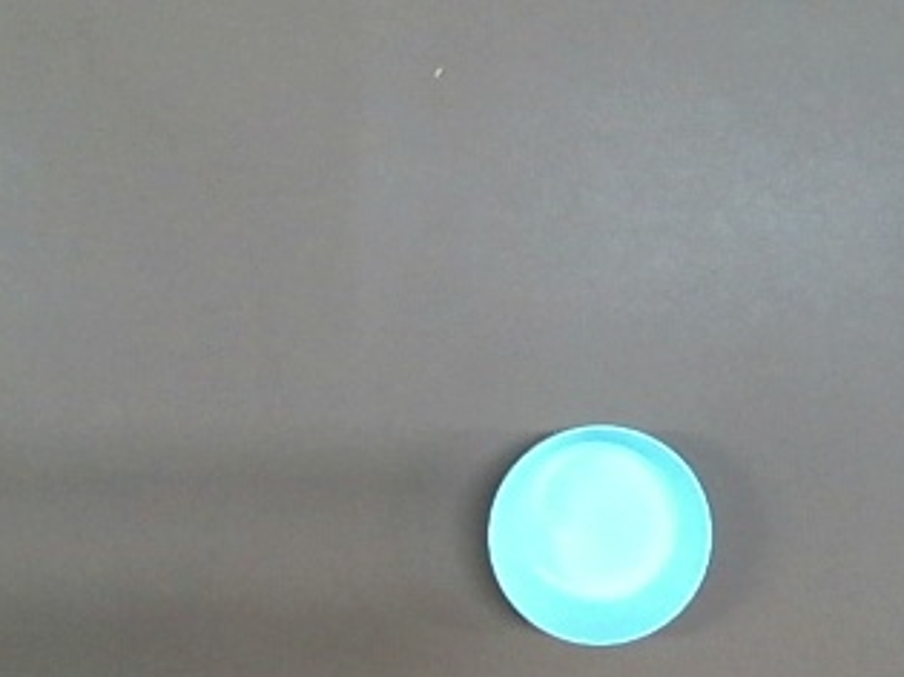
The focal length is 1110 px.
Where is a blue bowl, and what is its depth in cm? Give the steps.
Location: (601, 526)
Opposite edges: (489, 535), (710, 535)
Span in pixels = 710 - 489 = 221 px
True span ≈ 12.2 cm
Depth = focal length · true span / span in pixels = 1110 · 12.2 / 221 = 61.3 cm
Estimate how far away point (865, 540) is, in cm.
63.7
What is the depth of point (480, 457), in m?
0.634
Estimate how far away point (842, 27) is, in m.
0.590
